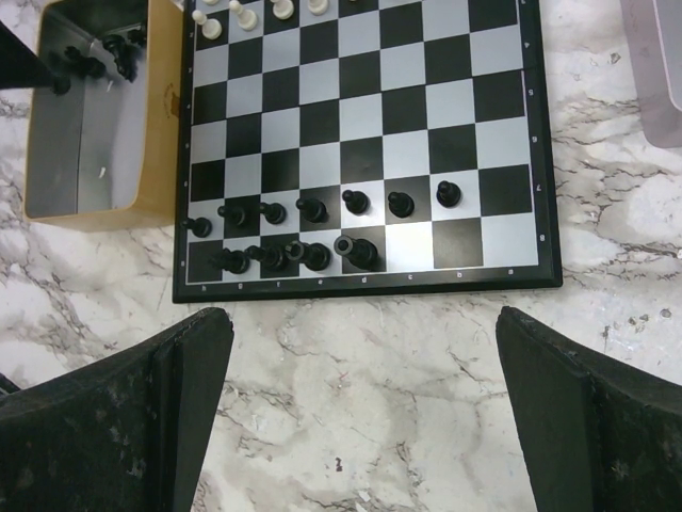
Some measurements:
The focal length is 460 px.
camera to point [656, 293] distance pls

261 millimetres

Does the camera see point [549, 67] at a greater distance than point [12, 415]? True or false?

true

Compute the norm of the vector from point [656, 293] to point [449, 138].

160 millimetres

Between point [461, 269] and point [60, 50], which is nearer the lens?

point [461, 269]

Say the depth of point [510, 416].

282 millimetres

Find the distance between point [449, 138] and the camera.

303 millimetres

